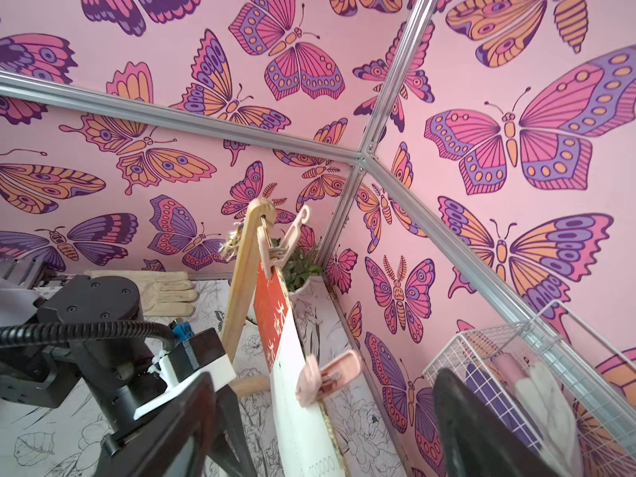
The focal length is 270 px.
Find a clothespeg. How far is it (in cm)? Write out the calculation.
Position in the image: (346, 371)
Opposite edges: (297, 386), (360, 355)
Size in pixels = √((360 − 297)² + (386 − 355)²) = 70 px
True size ≈ 4.3 cm
Distance from the camera = focal length × true size ÷ size in pixels = 270 × 4.3 ÷ 70 = 16.6 cm
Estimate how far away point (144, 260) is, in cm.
71.6
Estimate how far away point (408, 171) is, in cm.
62.3
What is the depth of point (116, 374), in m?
0.246
